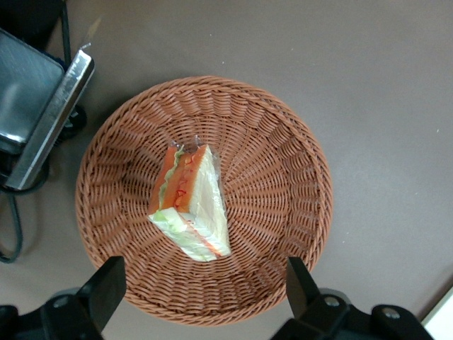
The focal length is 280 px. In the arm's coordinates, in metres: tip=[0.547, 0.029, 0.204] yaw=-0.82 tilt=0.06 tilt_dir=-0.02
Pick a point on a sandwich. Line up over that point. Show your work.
Sandwich: pixel (192, 202)
Where the gripper would land: (210, 212)
Error right in the picture ≈ -0.016 m
Error up in the picture ≈ 0.019 m
Picture right, in the arm's axes = (cos(yaw), sin(yaw)) = (cos(-0.82), sin(-0.82)) = (0.682, -0.731)
Picture up, in the arm's axes = (-sin(yaw), cos(yaw)) = (0.731, 0.682)
Move = error right × picture right + error up × picture up = -0.016 × (0.682, -0.731) + 0.019 × (0.731, 0.682) = (0.003, 0.025) m
Goal = tip + move = (0.547, 0.029) + (0.003, 0.025) = (0.550, 0.054) m
Length of the move = √(0.003² + 0.025²) = 0.025 m
Lined up already (within 0.02 m)? 0.025 ≥ 0.02, so no
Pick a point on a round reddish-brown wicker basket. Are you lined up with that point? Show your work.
Round reddish-brown wicker basket: pixel (272, 127)
Where the gripper would land: (210, 212)
Error right in the picture ≈ 0.073 m
Error up in the picture ≈ 0.085 m
Picture right, in the arm's axes = (cos(yaw), sin(yaw)) = (cos(-0.82), sin(-0.82)) = (0.682, -0.731)
Picture up, in the arm's axes = (-sin(yaw), cos(yaw)) = (0.731, 0.682)
Move = error right × picture right + error up × picture up = 0.073 × (0.682, -0.731) + 0.085 × (0.731, 0.682) = (0.112, 0.005) m
Goal = tip + move = (0.547, 0.029) + (0.112, 0.005) = (0.659, 0.034) m
Length of the move = √(0.112² + 0.005²) = 0.112 m
Lined up (within 0.02 m)? 0.112 ≥ 0.02, so no
